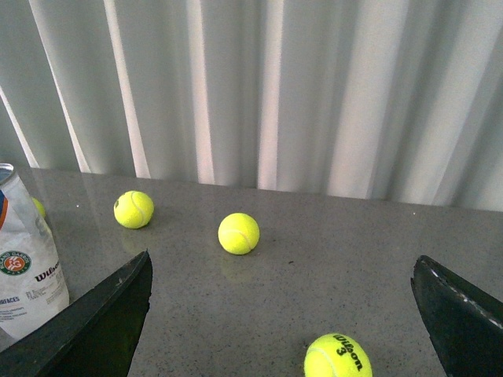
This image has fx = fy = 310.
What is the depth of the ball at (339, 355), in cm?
30.5
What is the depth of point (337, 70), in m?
0.58
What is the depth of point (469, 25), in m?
0.51
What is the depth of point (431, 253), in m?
0.54
